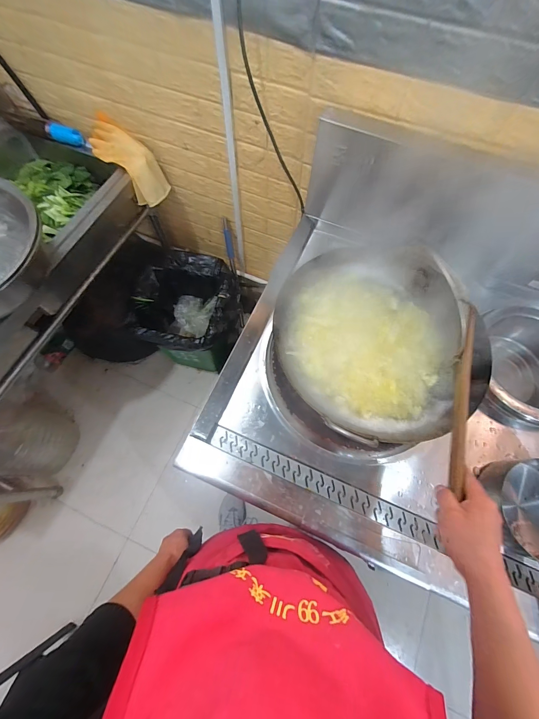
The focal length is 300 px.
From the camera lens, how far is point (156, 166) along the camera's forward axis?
913 millimetres

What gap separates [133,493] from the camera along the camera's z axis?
1243mm

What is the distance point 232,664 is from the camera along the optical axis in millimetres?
231

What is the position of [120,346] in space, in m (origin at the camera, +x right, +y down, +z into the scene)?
(-0.656, -0.058, 1.334)

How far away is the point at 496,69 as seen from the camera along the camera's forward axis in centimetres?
48.3

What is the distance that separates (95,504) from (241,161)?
4.412 ft

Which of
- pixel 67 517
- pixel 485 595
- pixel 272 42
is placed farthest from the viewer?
pixel 67 517

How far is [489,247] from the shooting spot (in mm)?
797

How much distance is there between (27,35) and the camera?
764mm

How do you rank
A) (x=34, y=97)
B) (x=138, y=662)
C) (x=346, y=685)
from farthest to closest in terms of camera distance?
(x=34, y=97) > (x=346, y=685) > (x=138, y=662)

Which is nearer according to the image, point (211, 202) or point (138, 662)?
point (138, 662)

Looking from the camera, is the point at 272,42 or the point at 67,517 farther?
the point at 67,517

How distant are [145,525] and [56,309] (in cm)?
87.3

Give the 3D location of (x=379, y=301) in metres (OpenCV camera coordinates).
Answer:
(0.238, -0.126, 0.657)

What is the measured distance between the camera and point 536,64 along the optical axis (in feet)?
1.537

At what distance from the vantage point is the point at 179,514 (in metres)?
1.218

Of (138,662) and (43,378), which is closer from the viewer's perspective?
(138,662)

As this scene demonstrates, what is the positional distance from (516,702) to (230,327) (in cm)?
98.7

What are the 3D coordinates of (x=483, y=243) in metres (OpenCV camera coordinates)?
(0.567, -0.308, 0.803)

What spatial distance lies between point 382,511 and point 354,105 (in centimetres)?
84.2

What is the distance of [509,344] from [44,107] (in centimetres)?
149.9

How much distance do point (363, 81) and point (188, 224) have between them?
29.53 inches

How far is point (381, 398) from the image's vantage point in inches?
22.49
